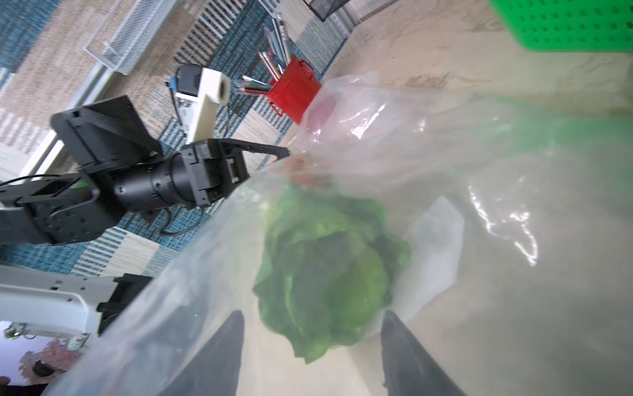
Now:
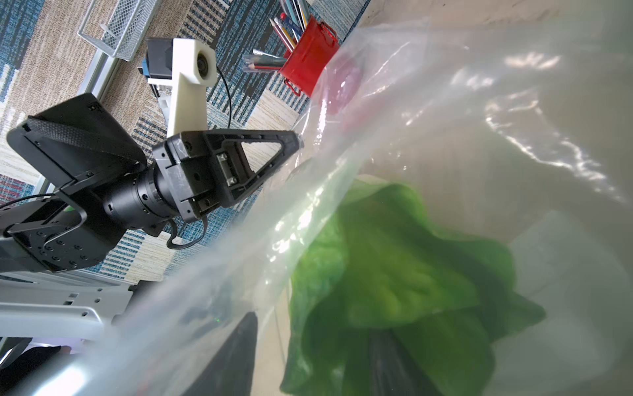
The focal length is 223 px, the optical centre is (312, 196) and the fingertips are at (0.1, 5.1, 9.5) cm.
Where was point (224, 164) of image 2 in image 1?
[231, 166]
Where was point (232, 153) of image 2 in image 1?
[237, 159]
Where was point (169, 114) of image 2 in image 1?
[188, 122]
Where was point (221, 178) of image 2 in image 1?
[227, 177]
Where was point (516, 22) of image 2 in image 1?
[433, 78]
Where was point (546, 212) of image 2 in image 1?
[439, 199]
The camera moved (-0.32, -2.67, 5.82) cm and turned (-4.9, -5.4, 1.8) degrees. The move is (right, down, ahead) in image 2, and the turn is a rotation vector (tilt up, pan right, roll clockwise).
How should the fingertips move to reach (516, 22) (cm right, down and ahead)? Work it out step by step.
Same point in image 1: (433, 78)
Lens distortion: small
With the camera's turn undone = (433, 78) rotated by (4.9, 5.4, -1.8) degrees = (465, 40)
Parallax in x = 465 - 516 = -51 px
Pixels from centre = 465 - 312 = 153 px
Depth = (focal length * move right - pixels from centre * move ahead) / parallax = (223 * (-0.32) - 153 * 5.82) / (-51) = (-71.36 - 890.46) / (-51) = -961.82 / (-51) = 18.9 cm
Right of the camera ~ 17.4 cm
Down from the camera ~ -13.8 cm
Offset = (right, down, depth) - fingertips = (17.4, -13.8, 18.9) - (0.1, 5.1, 9.5) = (17.3, -18.9, 9.4) cm
If I closed now, would that point be between the fingertips? no
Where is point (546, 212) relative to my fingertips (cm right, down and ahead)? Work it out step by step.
Same point in image 1: (439, 199)
Lens distortion: small
With the camera's turn undone = (439, 199) rotated by (4.9, 5.4, -1.8) degrees = (469, 175)
Parallax in x = 469 - 546 = -77 px
Pixels from centre = 469 - 312 = 157 px
Depth = (focal length * move right - pixels from centre * move ahead) / parallax = (223 * (-0.32) - 157 * 5.82) / (-77) = (-71.36 - 913.74) / (-77) = -985.1 / (-77) = 12.8 cm
Right of the camera = (x - centre x) * depth / focal length = (546 - 312) * 12.8 / 223 = 13.4 cm
Down from the camera = (y - centre y) * depth / focal length = (212 - 196) * 12.8 / 223 = 0.9 cm
Offset = (right, down, depth) - fingertips = (13.4, 0.9, 12.8) - (0.1, 5.1, 9.5) = (13.3, -4.2, 3.3) cm
If I closed now, would that point be between the fingertips? no
